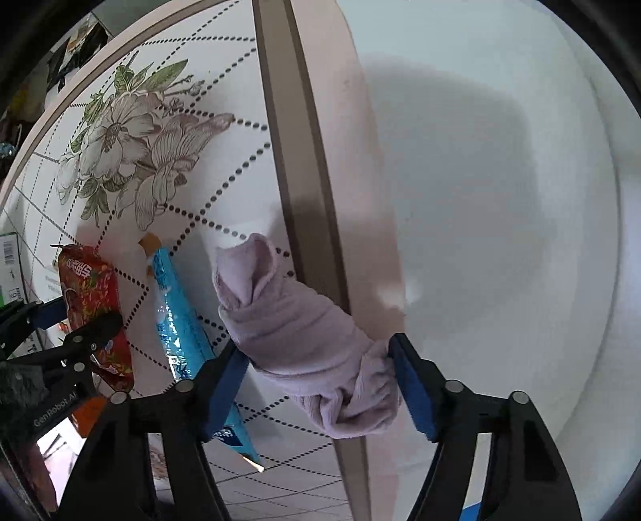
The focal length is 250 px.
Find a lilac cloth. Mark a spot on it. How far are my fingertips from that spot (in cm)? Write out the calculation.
Where the fingertips would meet: at (320, 339), depth ≈ 12.9 cm
Lilac cloth: at (299, 337), depth ≈ 10.3 cm
Forward = object depth − fingertip depth = 10.3 − 12.9 = -2.6 cm
Right of the fingertips ≈ -0.9 cm
Down from the fingertips ≈ -0.8 cm
Distance = √(forward² + right² + down²) = √((-2.6)² + (-0.9)² + (-0.8)²) = 2.9 cm
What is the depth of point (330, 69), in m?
0.091
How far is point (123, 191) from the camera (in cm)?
11.4
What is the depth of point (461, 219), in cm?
10.5
